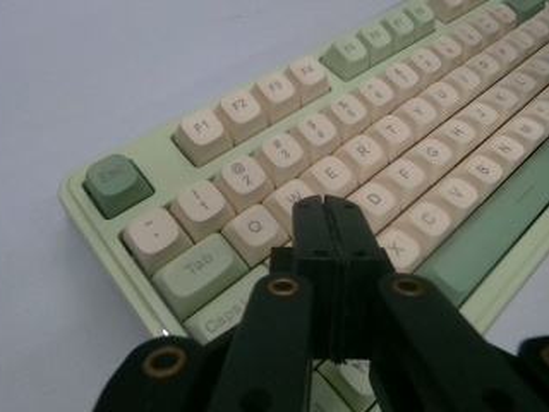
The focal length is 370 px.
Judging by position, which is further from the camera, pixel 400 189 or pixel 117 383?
pixel 400 189

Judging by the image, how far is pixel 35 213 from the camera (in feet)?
0.55

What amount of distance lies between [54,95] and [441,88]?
20.6 cm

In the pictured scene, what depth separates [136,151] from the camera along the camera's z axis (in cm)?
14.9

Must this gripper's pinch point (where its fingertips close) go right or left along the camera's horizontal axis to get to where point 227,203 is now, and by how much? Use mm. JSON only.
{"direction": "left", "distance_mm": 30}

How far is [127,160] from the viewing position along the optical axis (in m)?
0.14

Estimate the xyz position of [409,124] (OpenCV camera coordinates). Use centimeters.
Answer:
(6.1, -3.7, 16.6)

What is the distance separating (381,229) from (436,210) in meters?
0.02

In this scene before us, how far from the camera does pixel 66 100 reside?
0.677ft

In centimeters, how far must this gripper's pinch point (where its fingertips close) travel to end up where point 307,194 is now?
3.0

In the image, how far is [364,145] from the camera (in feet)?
0.51

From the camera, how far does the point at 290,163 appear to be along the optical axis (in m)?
0.14

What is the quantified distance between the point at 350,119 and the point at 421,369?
0.12 metres

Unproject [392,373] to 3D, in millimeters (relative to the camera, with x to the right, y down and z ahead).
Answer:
(21, 30, 66)

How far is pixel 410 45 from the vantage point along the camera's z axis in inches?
7.80

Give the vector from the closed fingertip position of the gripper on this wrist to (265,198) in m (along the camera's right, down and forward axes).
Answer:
(-0.016, -0.009, 0.030)

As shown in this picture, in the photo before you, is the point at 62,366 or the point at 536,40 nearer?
the point at 62,366

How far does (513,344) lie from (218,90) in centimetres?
18.9

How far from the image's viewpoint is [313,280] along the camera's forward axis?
0.247 feet

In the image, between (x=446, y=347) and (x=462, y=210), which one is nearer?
(x=446, y=347)

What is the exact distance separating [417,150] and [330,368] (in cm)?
9.8

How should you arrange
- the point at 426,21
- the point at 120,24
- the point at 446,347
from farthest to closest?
1. the point at 120,24
2. the point at 426,21
3. the point at 446,347

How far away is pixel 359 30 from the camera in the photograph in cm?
18.8

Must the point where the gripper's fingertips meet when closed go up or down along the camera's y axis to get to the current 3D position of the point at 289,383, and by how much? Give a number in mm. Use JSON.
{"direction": "down", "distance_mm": 17}

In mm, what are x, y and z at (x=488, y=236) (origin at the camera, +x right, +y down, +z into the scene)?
(80, 11, 137)

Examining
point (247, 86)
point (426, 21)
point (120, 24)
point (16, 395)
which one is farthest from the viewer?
point (120, 24)
